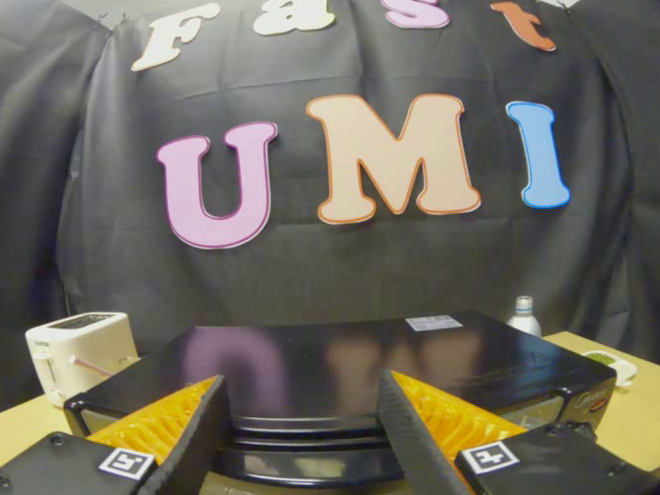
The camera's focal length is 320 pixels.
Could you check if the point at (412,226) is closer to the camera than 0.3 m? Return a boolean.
false

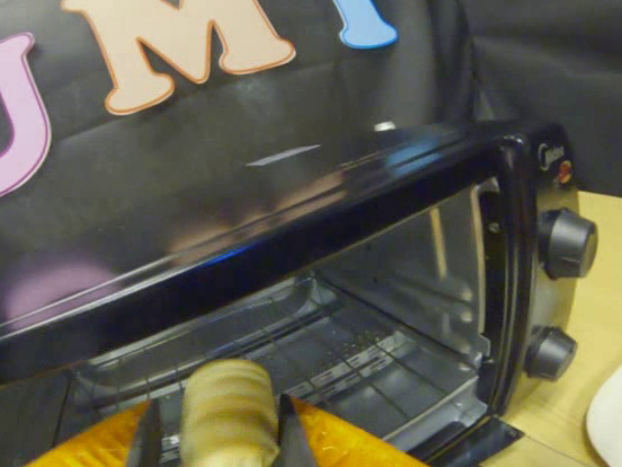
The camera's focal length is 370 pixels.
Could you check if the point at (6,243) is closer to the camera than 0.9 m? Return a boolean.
true

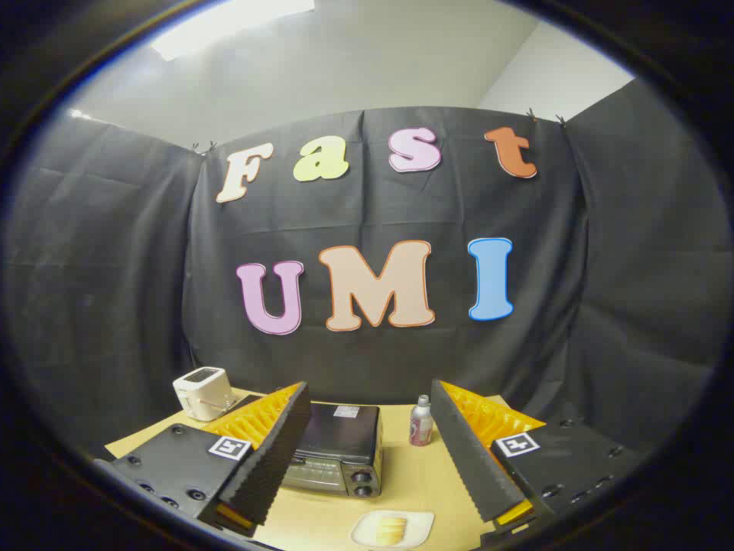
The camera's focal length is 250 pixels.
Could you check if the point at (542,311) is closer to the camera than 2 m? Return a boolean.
true

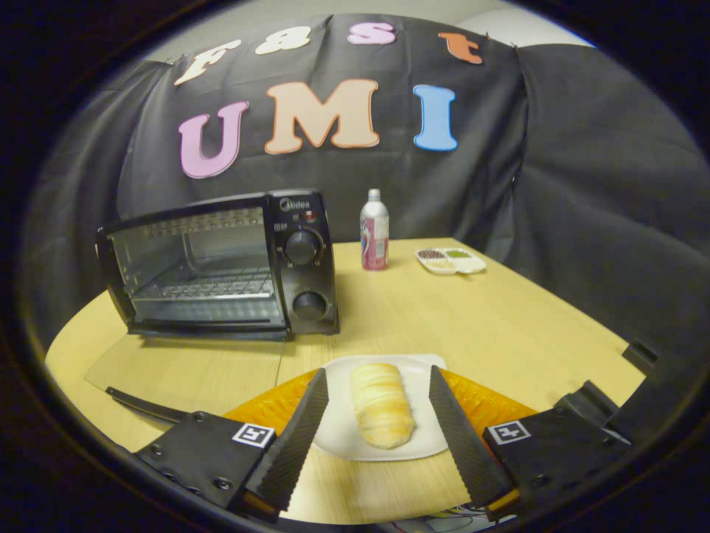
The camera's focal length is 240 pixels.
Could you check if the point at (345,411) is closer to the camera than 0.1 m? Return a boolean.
false

